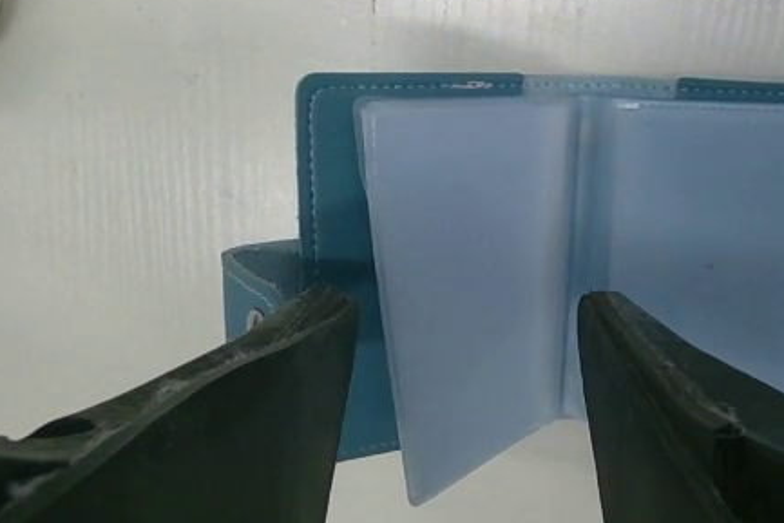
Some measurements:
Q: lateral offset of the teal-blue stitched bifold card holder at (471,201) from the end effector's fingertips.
About 0.001 m right.
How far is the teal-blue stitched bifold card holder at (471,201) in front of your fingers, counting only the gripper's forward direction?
I'd say 0.033 m.
